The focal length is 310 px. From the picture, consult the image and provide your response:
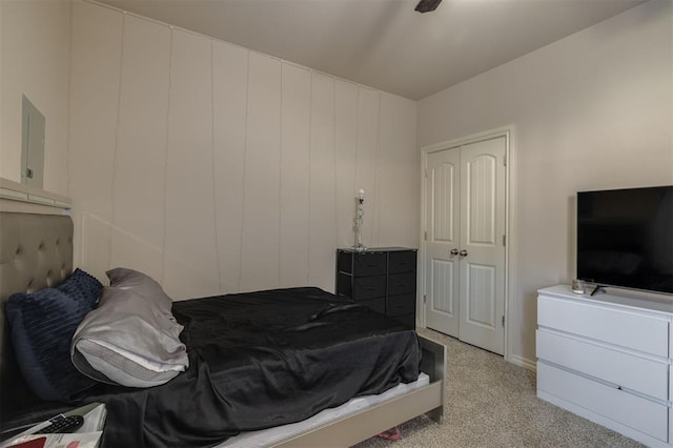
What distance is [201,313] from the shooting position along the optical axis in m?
1.94

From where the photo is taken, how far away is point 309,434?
1.33 meters

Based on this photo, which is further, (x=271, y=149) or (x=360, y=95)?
(x=360, y=95)

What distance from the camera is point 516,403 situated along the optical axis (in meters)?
2.07

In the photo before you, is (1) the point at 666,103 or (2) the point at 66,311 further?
(1) the point at 666,103

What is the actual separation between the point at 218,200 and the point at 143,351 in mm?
1691

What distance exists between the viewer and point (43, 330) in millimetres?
1020

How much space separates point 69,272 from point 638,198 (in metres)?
3.55

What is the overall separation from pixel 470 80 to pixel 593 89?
3.72 feet

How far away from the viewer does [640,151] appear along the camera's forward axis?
2074 mm

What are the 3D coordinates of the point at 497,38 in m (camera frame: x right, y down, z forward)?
(1.31, -1.50, 2.48)

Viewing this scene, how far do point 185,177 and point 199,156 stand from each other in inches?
8.3

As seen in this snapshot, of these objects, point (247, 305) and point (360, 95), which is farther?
point (360, 95)

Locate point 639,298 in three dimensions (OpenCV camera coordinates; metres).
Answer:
(1.97, 0.48, 1.99)

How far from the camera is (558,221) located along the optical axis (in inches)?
97.6

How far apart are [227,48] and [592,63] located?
290cm

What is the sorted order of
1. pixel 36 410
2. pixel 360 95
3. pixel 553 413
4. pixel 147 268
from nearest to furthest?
pixel 36 410 → pixel 553 413 → pixel 147 268 → pixel 360 95

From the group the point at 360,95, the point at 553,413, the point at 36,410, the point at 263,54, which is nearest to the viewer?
the point at 36,410

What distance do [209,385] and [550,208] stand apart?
2741 millimetres

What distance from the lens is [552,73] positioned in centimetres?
253

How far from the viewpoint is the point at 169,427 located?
1.11 m

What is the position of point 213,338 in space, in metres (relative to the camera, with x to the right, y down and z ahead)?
(-0.62, 0.58, 1.55)

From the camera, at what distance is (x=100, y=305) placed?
50.8 inches
